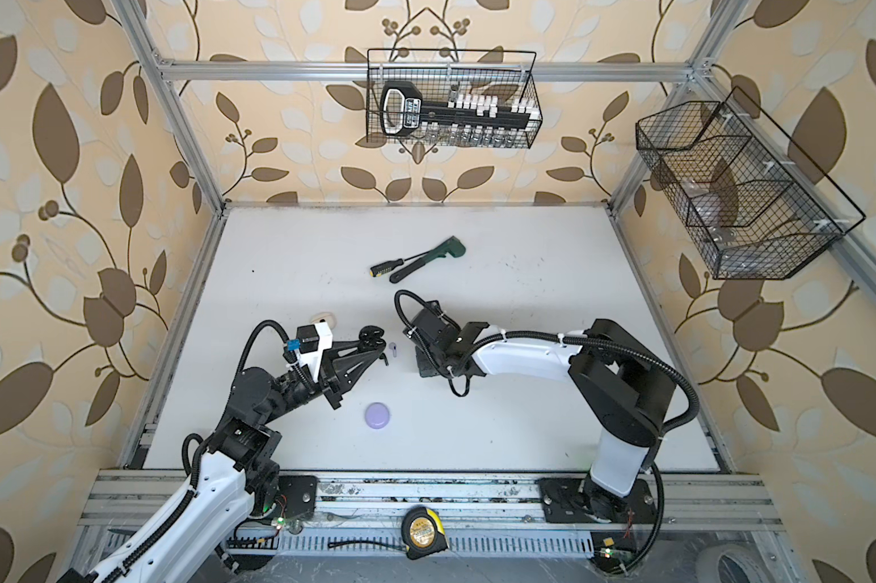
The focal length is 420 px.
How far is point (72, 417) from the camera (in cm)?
71.7
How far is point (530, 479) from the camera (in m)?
0.778
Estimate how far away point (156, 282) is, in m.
0.963
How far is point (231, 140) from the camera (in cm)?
109.7
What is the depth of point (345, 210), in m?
1.218
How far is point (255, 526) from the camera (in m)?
0.724
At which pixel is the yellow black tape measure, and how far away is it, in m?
(422, 528), 0.695 m
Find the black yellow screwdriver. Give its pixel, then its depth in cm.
(378, 269), 105.2 cm
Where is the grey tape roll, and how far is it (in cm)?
(723, 567), 69.1 cm
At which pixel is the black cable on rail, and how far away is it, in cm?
(331, 543), 71.0 cm
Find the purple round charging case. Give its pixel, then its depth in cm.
(377, 414), 84.7 cm
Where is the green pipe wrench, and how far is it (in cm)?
(453, 247), 110.9 cm
